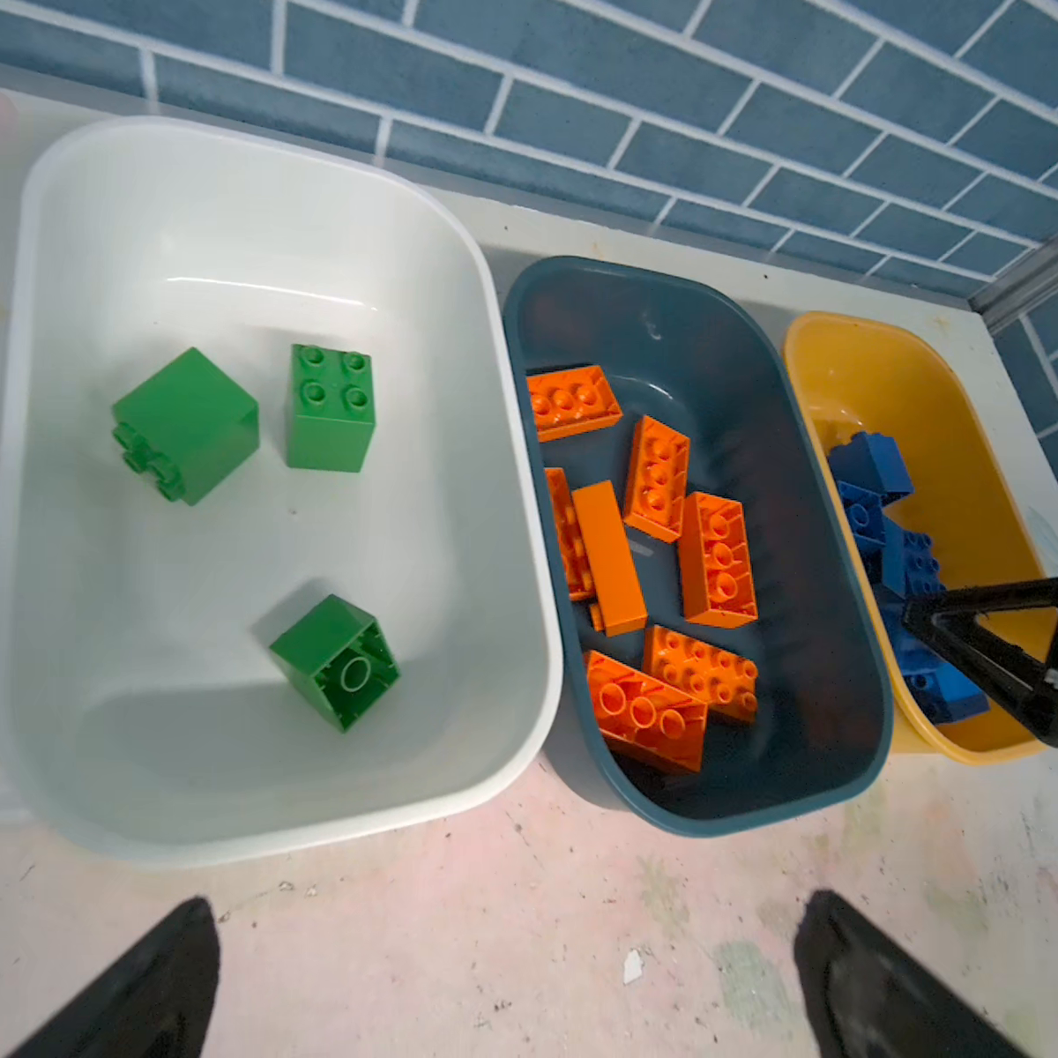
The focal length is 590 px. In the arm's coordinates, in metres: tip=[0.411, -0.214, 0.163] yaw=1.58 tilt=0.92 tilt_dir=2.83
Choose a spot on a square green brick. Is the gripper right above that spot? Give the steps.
Square green brick: pixel (330, 651)
Going straight down, the gripper lands at: (339, 874)
Error right in the picture ≈ -0.016 m
Error up in the picture ≈ 0.069 m
Picture right, in the arm's axes = (cos(yaw), sin(yaw)) = (cos(1.58), sin(1.58)) = (-0.009, 1.000)
Picture up, in the arm's axes = (-sin(yaw), cos(yaw)) = (-1.000, -0.009)
Move = error right × picture right + error up × picture up = -0.016 × (-0.009, 1.000) + 0.069 × (-1.000, -0.009) = (-0.069, -0.017) m
New position = tip + move = (0.411, -0.214) + (-0.069, -0.017) = (0.342, -0.231) m
Length of the move = √((-0.069)² + (-0.017)²) = 0.071 m
Lined up (within 0.02 m)? 0.071 ≥ 0.02, so no
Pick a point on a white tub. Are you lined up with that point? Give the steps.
White tub: pixel (230, 244)
Going straight down, the gripper lands at: (339, 874)
Error right in the picture ≈ -0.076 m
Error up in the picture ≈ 0.237 m
Picture right, in the arm's axes = (cos(yaw), sin(yaw)) = (cos(1.58), sin(1.58)) = (-0.009, 1.000)
Picture up, in the arm's axes = (-sin(yaw), cos(yaw)) = (-1.000, -0.009)
Move = error right × picture right + error up × picture up = -0.076 × (-0.009, 1.000) + 0.237 × (-1.000, -0.009) = (-0.236, -0.078) m
New position = tip + move = (0.411, -0.214) + (-0.236, -0.078) = (0.175, -0.292) m
Length of the move = √((-0.236)² + (-0.078)²) = 0.249 m
Lined up (within 0.02 m)? 0.249 ≥ 0.02, so no
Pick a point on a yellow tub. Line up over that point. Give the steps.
Yellow tub: pixel (871, 380)
Going straight down, the gripper lands at: (339, 874)
Error right in the picture ≈ 0.315 m
Error up in the picture ≈ 0.275 m
Picture right, in the arm's axes = (cos(yaw), sin(yaw)) = (cos(1.58), sin(1.58)) = (-0.009, 1.000)
Picture up, in the arm's axes = (-sin(yaw), cos(yaw)) = (-1.000, -0.009)
Move = error right × picture right + error up × picture up = 0.315 × (-0.009, 1.000) + 0.275 × (-1.000, -0.009) = (-0.278, 0.313) m
New position = tip + move = (0.411, -0.214) + (-0.278, 0.313) = (0.133, 0.099) m
Length of the move = √((-0.278)² + 0.313²) = 0.419 m
Already lined up (within 0.02 m)? 0.419 ≥ 0.02, so no
